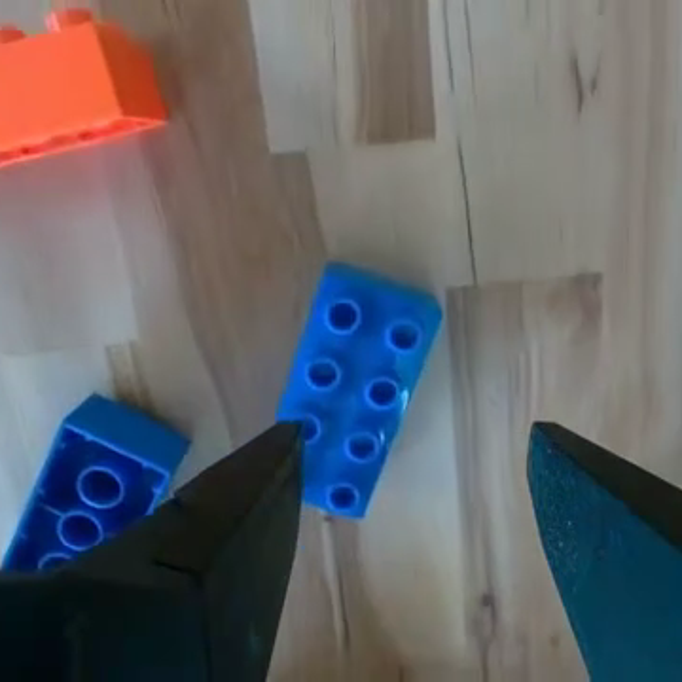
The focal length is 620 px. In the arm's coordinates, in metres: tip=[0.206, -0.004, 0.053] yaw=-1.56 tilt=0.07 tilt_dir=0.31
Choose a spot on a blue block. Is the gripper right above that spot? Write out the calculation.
Blue block: at (357, 387)
Where the gripper would land: (414, 366)
Error right in the picture ≈ -0.014 m
Error up in the picture ≈ -0.006 m
Picture right, in the arm's axes = (cos(yaw), sin(yaw)) = (cos(-1.56), sin(-1.56)) = (0.011, -1.000)
Picture up, in the arm's axes = (-sin(yaw), cos(yaw)) = (1.000, 0.011)
Move = error right × picture right + error up × picture up = -0.014 × (0.011, -1.000) + (-0.006) × (1.000, 0.011) = (-0.006, 0.014) m
Target = tip + move = (0.206, -0.004) + (-0.006, 0.014) = (0.200, 0.010) m
Distance to move = √((-0.006)² + 0.014²) = 0.015 m
Lined up (within 0.02 m)? 0.015 < 0.02, so yes
